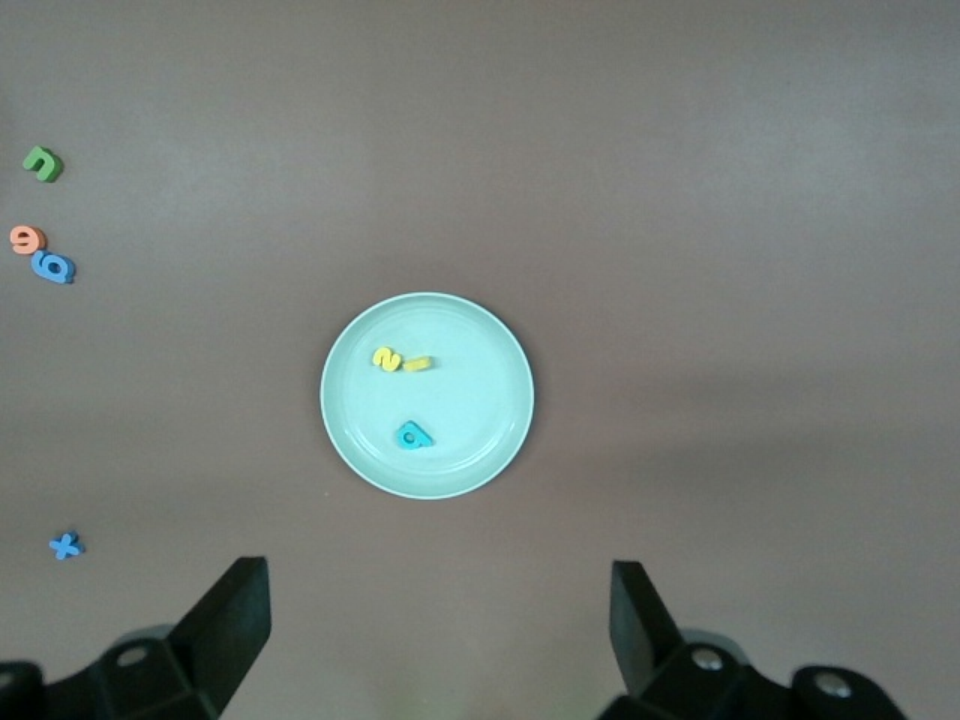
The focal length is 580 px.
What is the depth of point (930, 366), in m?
0.568
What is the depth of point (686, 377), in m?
0.567
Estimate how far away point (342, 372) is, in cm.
54.8
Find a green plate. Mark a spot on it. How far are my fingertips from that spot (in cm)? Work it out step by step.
Where the fingertips would meet: pixel (445, 573), depth ≈ 16.4 cm
Green plate: pixel (428, 395), depth ≈ 56.2 cm
Forward = object depth − fingertip depth = 56.2 − 16.4 = 39.8 cm
Right of the fingertips ≈ -4.3 cm
Down from the fingertips ≈ -2.8 cm
Total distance = √(forward² + right² + down²) = √(39.8² + (-4.3)² + (-2.8)²) = 40.1 cm
